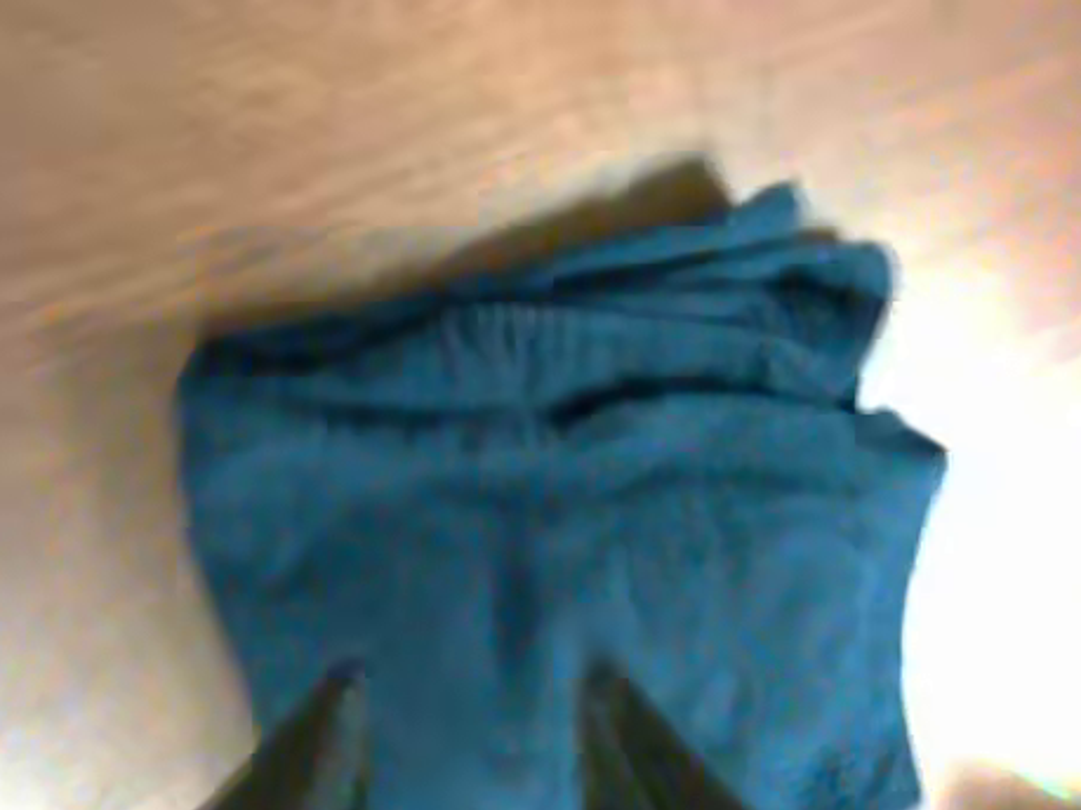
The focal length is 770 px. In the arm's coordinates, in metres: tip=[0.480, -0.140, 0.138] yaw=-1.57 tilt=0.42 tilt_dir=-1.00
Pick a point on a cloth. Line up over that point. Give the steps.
Cloth: at (542, 469)
Going straight down, the gripper lands at: (310, 438)
Offset right in the image ≈ 0.073 m
Offset up in the image ≈ -0.016 m
Image right, in the arm's axes = (cos(yaw), sin(yaw)) = (cos(-1.57), sin(-1.57)) = (0.001, -1.000)
Image up, in the arm's axes = (-sin(yaw), cos(yaw)) = (1.000, 0.001)
Move = offset right × image right + offset up × image up = 0.073 × (0.001, -1.000) + (-0.016) × (1.000, 0.001) = (-0.016, -0.073) m
New position = tip + move = (0.480, -0.140) + (-0.016, -0.073) = (0.464, -0.213) m
Length of the move = √((-0.016)² + (-0.073)²) = 0.075 m
Lined up to begin with (within 0.02 m)? 0.075 ≥ 0.02, so no
